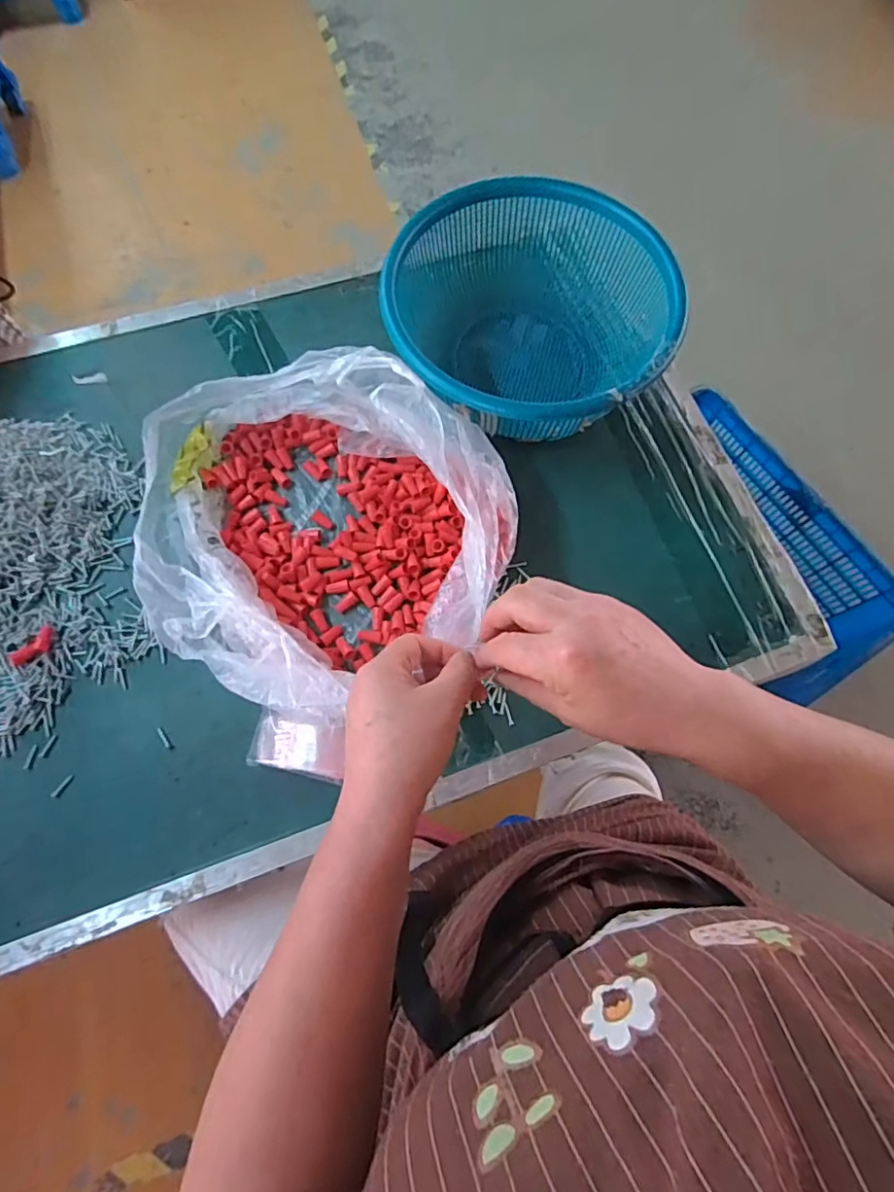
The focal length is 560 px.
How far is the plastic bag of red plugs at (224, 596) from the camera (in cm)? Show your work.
Edges: (133, 536), (516, 533)
True span ≈ 35.0 cm
Apparent span = sqrt((516 - 133)^2 + (536 - 533)^2) = 383 px
Distance = focal length * true span / apparent span = 560 * 35.0 / 383 = 51.2 cm
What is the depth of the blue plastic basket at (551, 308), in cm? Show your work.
Edges: (379, 308), (687, 308)
True span ≈ 31.8 cm
Apparent span = 687 - 379 = 308 px
Distance = focal length * true span / apparent span = 560 * 31.8 / 308 = 57.8 cm
